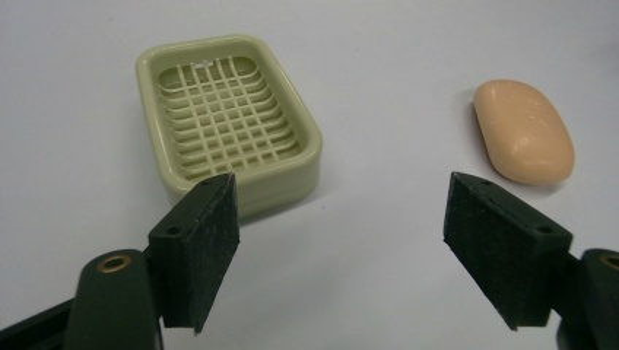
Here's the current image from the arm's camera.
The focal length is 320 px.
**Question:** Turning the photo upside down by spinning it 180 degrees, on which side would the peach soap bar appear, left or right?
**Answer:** Left

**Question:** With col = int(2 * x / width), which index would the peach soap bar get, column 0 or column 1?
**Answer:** Column 1

